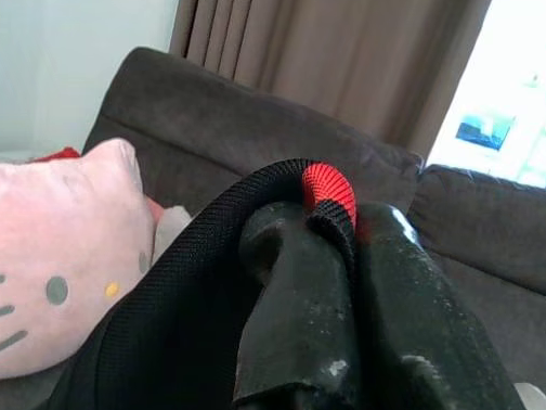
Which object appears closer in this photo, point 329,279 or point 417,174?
point 329,279

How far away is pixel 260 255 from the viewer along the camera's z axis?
85mm

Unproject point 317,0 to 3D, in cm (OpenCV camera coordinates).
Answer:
(12.0, -53.8, 118.3)

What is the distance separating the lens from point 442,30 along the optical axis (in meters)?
1.103

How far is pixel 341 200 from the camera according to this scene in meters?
0.084

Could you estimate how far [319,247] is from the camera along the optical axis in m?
0.071

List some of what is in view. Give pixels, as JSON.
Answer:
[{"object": "black mesh garment", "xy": [171, 336]}, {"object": "red hanger", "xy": [327, 189]}]

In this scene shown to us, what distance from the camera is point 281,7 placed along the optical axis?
4.092ft

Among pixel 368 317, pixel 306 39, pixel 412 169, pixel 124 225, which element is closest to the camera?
pixel 368 317

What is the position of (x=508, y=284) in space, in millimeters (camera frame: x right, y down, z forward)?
(473, 160, 879)

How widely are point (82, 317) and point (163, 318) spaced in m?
0.635

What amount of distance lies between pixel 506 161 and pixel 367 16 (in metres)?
0.581

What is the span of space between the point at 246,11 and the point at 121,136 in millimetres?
532

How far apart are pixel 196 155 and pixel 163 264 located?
944mm

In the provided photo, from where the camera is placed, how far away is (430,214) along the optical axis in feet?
3.066

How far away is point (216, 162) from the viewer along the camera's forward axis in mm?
1011

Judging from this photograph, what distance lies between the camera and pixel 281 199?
100 mm

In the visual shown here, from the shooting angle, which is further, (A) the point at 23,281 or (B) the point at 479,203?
(B) the point at 479,203
